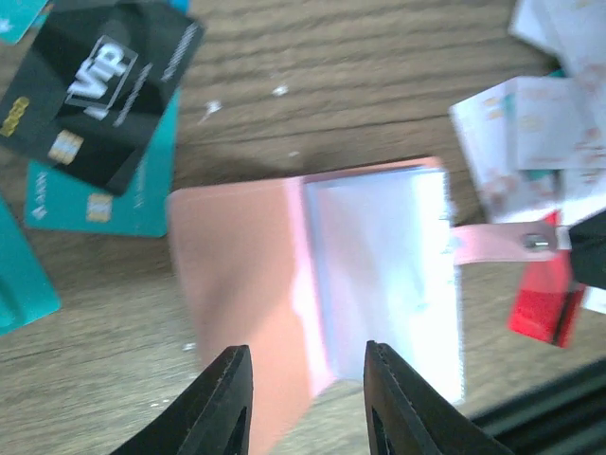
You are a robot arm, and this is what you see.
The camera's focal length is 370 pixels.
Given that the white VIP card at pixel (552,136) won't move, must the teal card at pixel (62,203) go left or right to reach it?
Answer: right
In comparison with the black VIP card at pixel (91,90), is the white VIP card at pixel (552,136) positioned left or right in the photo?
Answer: right
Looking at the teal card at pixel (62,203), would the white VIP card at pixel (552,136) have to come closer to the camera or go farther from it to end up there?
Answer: closer
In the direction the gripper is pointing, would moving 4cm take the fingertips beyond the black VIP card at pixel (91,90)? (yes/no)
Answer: no
